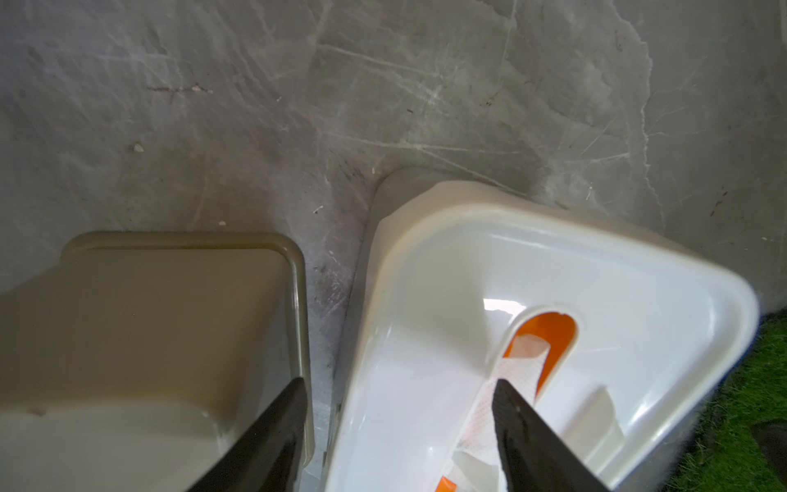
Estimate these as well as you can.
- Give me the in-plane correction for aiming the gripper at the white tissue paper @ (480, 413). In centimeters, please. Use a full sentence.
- The in-plane displacement between the gripper axis and the white tissue paper @ (480, 413) amounts to 3.6 cm right and 2.7 cm down.
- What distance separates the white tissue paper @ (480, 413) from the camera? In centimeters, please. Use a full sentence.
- Along the camera's viewing axis, the white tissue paper @ (480, 413) is 11.8 cm out.
